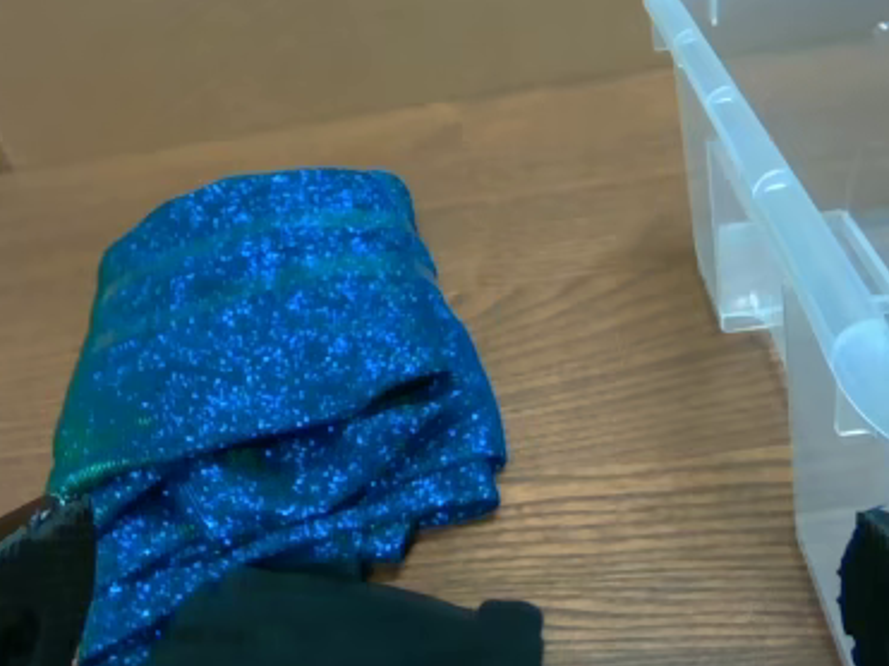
- What is the Euclidean distance from the gripper fingertips to the black garment seen at (346, 638) in millimetres?
= 150
